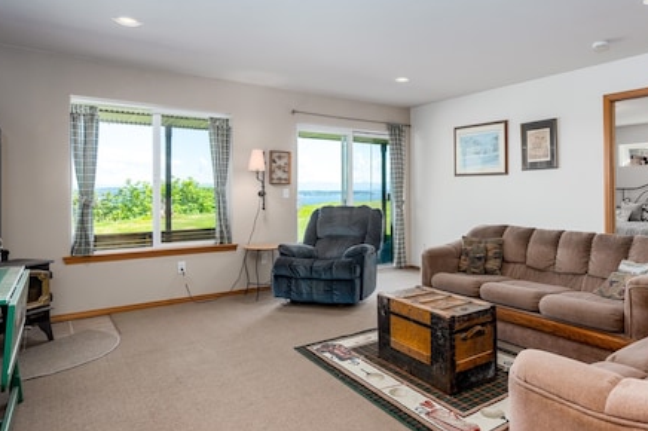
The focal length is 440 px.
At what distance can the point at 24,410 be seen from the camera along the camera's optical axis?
2.76 meters

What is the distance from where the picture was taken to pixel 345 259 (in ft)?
15.2

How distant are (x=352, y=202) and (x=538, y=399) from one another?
5328 mm

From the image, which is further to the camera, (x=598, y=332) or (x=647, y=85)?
(x=647, y=85)

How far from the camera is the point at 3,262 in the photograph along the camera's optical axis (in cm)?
390

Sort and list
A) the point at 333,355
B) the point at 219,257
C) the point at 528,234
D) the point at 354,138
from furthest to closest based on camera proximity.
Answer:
1. the point at 354,138
2. the point at 219,257
3. the point at 528,234
4. the point at 333,355

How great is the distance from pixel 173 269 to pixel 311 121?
8.17ft

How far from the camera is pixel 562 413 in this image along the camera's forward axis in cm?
113

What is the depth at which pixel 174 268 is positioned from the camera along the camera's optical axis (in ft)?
16.9

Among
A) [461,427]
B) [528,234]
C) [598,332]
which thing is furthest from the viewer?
[528,234]

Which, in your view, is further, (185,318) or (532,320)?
(185,318)

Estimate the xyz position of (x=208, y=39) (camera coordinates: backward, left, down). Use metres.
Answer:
(-3.83, 0.95, -1.50)

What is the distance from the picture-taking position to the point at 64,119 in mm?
4566

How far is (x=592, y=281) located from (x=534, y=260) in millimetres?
533

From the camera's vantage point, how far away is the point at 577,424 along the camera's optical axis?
1.09 meters

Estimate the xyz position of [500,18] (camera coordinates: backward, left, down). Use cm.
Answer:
(-310, -133, -149)

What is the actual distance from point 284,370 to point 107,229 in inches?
112

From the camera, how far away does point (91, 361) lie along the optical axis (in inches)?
137

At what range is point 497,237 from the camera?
4238mm

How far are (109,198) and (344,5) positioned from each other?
10.8 ft

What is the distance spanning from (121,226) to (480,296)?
12.3 ft

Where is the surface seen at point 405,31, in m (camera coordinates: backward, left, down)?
(-3.46, -0.67, -1.50)

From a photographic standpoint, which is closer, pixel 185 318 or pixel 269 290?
pixel 185 318
